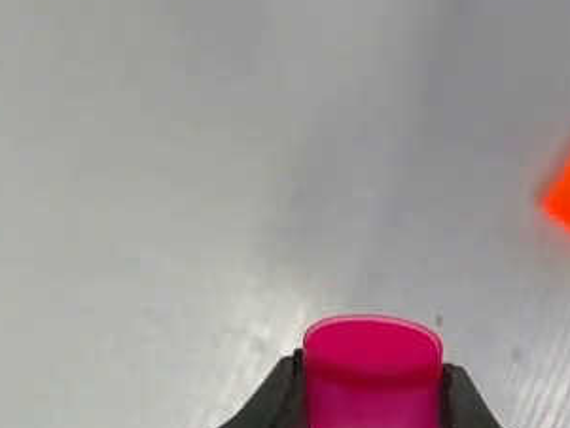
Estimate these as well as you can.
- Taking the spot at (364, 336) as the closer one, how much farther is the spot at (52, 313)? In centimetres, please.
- approx. 14.4 centimeters
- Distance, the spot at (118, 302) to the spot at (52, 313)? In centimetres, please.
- approx. 2.4 centimeters
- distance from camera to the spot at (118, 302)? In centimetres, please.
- approx. 27.7 centimeters
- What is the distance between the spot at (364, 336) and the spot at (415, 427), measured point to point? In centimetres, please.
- approx. 2.0 centimeters
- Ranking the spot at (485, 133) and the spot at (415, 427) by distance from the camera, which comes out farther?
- the spot at (485, 133)
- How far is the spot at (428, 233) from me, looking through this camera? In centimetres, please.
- approx. 26.1 centimeters
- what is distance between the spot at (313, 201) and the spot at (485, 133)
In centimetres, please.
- approx. 6.5 centimeters
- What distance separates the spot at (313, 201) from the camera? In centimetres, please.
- approx. 26.5 centimeters
